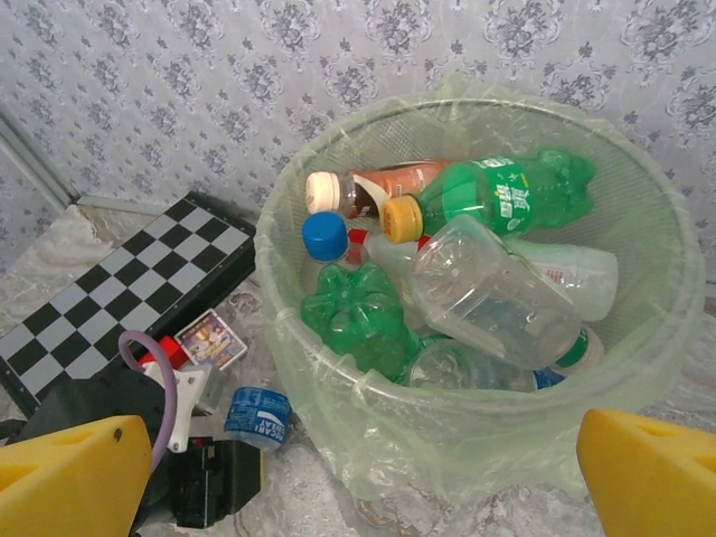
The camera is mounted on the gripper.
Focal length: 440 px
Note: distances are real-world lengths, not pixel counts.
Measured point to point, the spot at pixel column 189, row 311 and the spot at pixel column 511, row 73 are 19 inches apart.
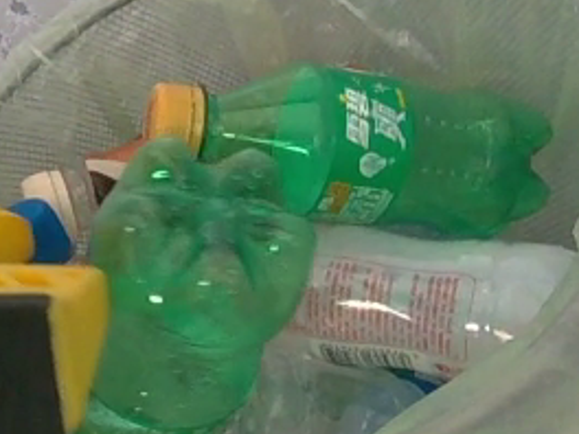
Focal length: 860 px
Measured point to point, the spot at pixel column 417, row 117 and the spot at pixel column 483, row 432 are 6 inches apart.
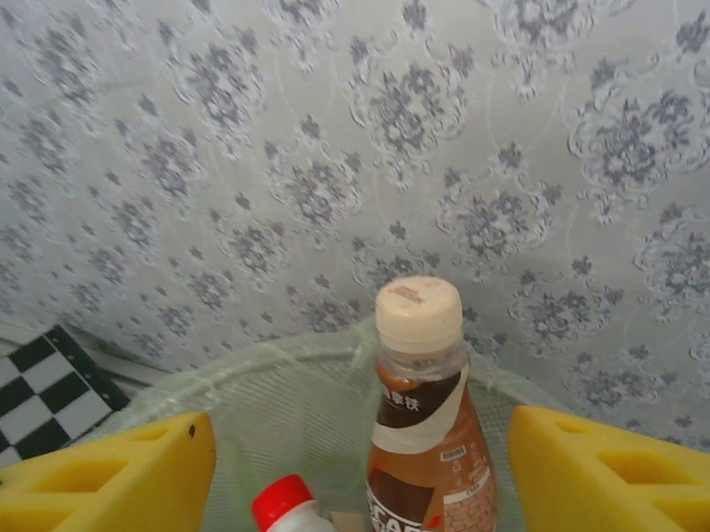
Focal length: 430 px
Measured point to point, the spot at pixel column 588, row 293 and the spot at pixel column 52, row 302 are 22 inches apart.
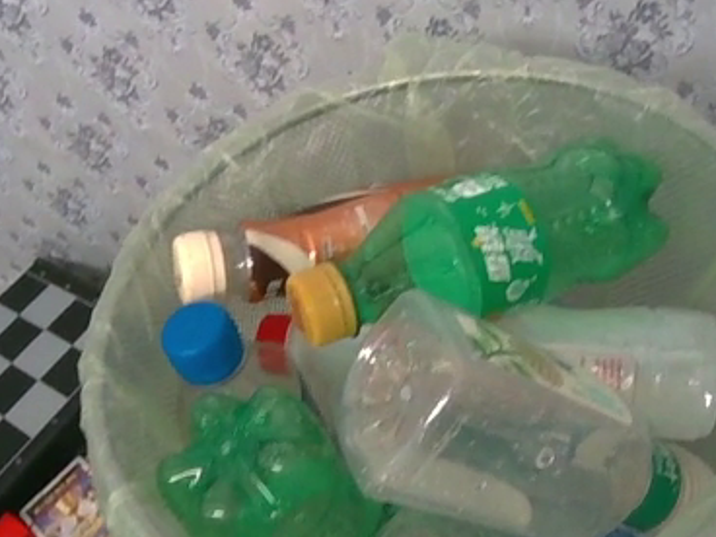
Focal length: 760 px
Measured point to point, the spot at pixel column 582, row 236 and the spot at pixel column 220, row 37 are 12 inches apart.
